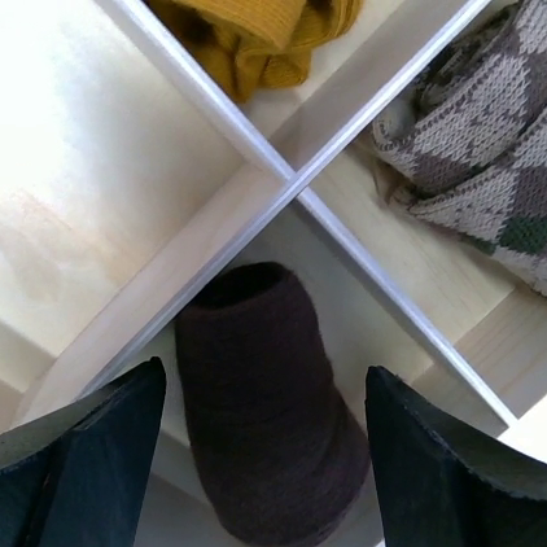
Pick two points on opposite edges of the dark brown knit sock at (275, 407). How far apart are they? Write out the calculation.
Actual size ≈ 4.4 cm
Opposite edges: (190, 441), (334, 384)
Apparent size = √((334 − 190)² + (441 − 384)²) = 155 px
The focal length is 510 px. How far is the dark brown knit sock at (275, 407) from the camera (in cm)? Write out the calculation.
Depth = focal length × actual size ÷ apparent size = 510 × 4.4 ÷ 155 = 14.5 cm
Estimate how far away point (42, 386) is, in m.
0.156
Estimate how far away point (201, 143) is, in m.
0.150
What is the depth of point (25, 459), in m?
0.075
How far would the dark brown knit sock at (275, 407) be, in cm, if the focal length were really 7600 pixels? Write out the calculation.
Depth = focal length × actual size ÷ apparent size = 7600 × 4.4 ÷ 155 = 215.7 cm
